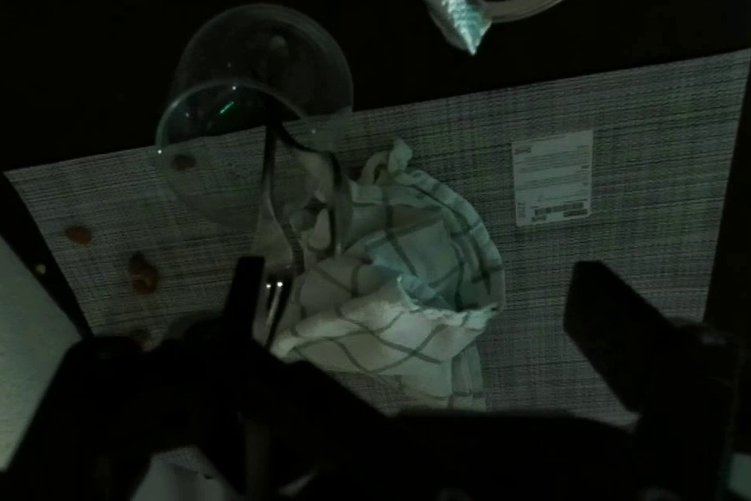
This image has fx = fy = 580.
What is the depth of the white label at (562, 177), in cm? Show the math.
Physical span ≈ 4.4 cm
Opposite edges: (513, 180), (590, 176)
Span in the image = √((590 − 513)² + (180 − 176)²) = 77 px
Distance = focal length × physical span / span in the image = 580 × 4.4 / 77 = 33.1 cm
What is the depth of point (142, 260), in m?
0.416
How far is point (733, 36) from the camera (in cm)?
29.8
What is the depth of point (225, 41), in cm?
29.8
